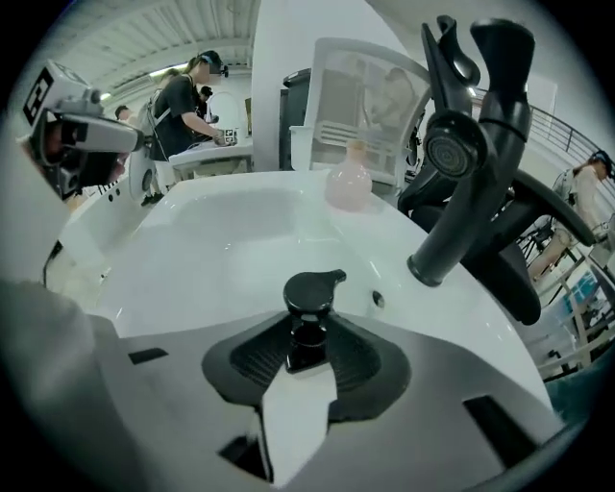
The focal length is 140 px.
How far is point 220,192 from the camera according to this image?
0.833ft

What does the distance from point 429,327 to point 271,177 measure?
384mm

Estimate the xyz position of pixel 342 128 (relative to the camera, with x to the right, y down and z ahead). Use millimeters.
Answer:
(128, -438, 465)

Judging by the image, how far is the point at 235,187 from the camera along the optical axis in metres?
0.273

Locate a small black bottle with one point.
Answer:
(308, 288)

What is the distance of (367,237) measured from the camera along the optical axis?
18.6 centimetres

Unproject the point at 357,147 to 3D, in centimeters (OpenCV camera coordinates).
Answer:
(7.4, -14.6, 19.3)

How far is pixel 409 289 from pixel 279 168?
1594 mm

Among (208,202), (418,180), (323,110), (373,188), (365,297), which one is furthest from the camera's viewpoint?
(373,188)

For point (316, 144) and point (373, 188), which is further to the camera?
point (373, 188)

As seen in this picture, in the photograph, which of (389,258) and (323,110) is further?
(323,110)

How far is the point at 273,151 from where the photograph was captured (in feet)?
4.262

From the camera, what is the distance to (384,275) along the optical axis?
14.3 cm

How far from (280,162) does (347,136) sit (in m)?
1.083

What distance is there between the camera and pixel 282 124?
1124 mm

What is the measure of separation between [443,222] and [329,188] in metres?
0.173

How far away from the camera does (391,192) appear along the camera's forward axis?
1.969ft

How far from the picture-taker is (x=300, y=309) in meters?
0.100
